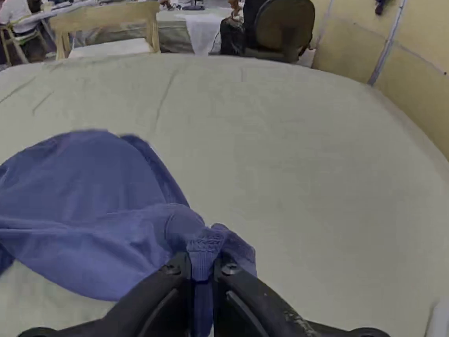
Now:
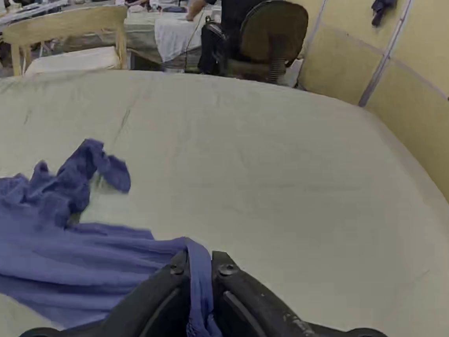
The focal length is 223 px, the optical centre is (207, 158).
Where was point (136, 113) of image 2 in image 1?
[179, 79]
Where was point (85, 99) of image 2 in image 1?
[134, 72]
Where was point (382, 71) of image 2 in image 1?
[386, 55]
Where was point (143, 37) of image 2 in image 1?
[167, 33]
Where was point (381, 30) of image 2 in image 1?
[383, 17]
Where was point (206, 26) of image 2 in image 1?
[225, 21]
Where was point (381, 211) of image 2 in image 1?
[379, 148]
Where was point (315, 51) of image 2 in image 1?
[327, 40]
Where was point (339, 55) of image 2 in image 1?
[348, 43]
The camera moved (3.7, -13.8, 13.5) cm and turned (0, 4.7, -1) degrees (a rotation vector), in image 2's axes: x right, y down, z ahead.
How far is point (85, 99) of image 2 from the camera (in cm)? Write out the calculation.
Same point in image 1: (134, 72)
Lens distortion: too large to triangulate
Estimated depth ≈ 55.7 cm
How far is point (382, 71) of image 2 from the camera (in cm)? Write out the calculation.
Same point in image 1: (386, 55)
Lens distortion: too large to triangulate
Estimated depth ≈ 105.3 cm
